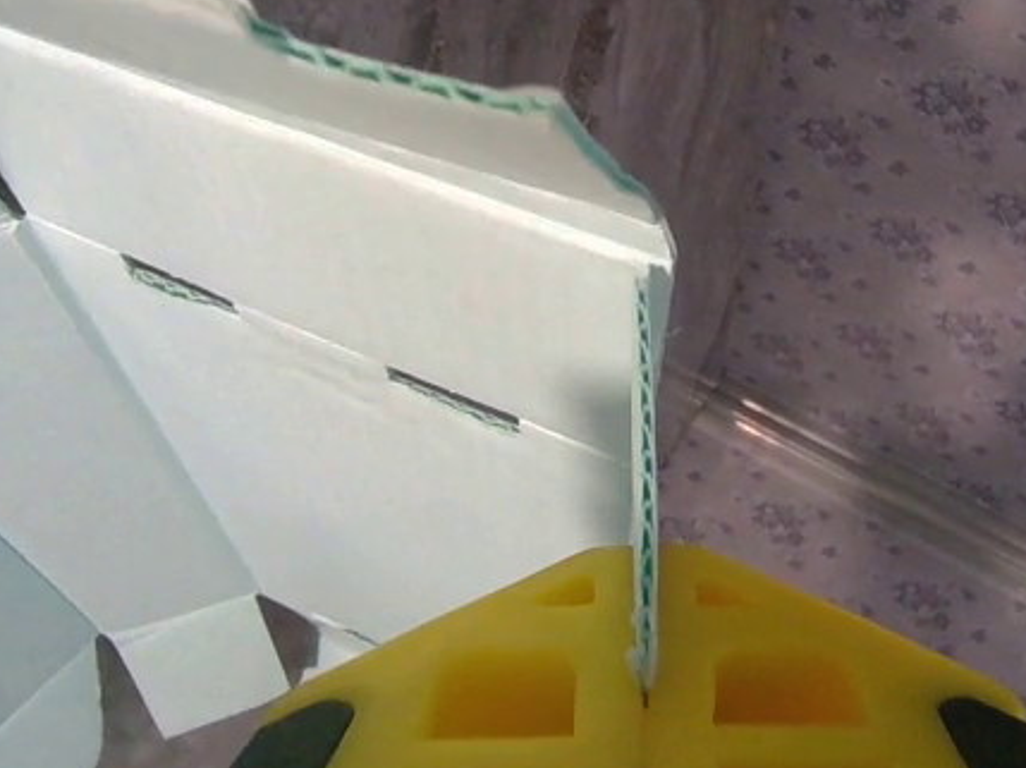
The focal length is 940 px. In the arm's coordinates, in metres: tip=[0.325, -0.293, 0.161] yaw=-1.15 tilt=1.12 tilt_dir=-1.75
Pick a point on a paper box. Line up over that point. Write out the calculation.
Paper box: pixel (206, 446)
Spot straight below the gripper: left of the image
Gap right in the image ≈ -0.004 m
Gap up in the image ≈ -0.074 m
Image right, in the arm's axes = (cos(yaw), sin(yaw)) = (cos(-1.15), sin(-1.15)) = (0.408, -0.913)
Image up, in the arm's axes = (-sin(yaw), cos(yaw)) = (0.913, 0.408)
Move = gap right · image right + gap up · image up = -0.004 · (0.408, -0.913) + (-0.074) · (0.913, 0.408) = (-0.069, -0.027) m
Target = tip + move = (0.325, -0.293) + (-0.069, -0.027) = (0.256, -0.320) m
Length of the move = √((-0.069)² + (-0.027)²) = 0.074 m
Already lined up (within 0.02 m)? 0.074 ≥ 0.02, so no
